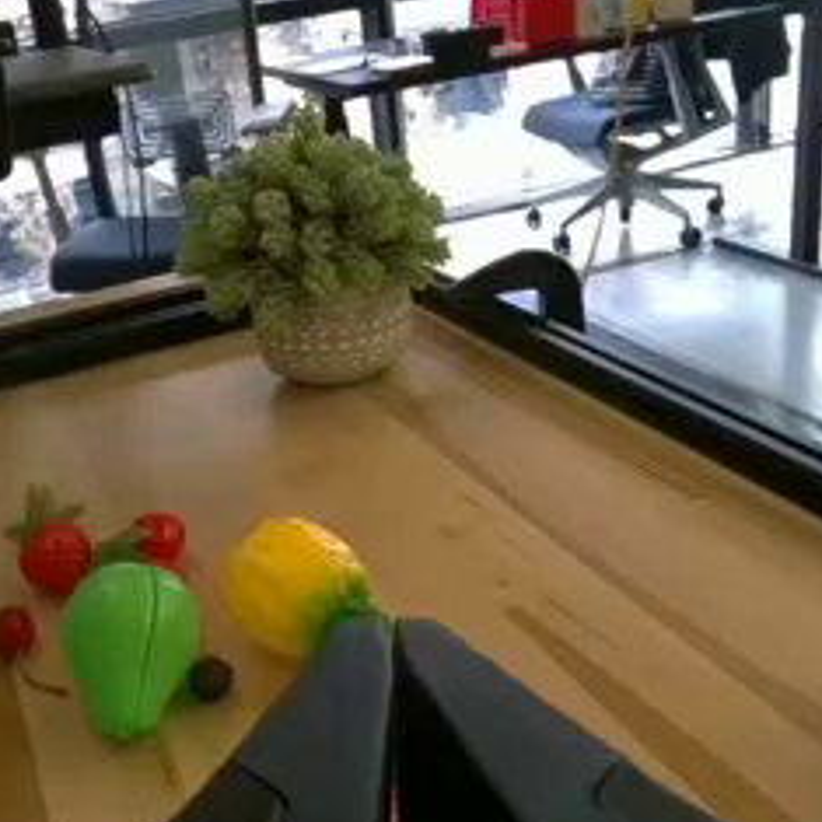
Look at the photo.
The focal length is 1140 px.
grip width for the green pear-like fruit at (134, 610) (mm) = 49
